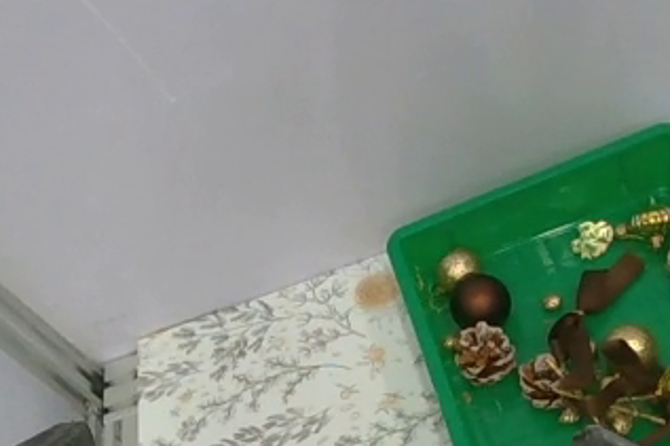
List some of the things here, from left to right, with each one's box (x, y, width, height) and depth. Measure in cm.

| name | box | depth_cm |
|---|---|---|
| small gold ornament | [438, 247, 44, 45] | 66.5 |
| brown ball ornament | [450, 273, 61, 55] | 63.4 |
| pine cone | [454, 321, 62, 64] | 61.0 |
| pine cone | [520, 353, 49, 57] | 58.4 |
| brown ribbon bow | [547, 254, 98, 135] | 58.9 |
| small gold ornament | [604, 323, 55, 45] | 57.4 |

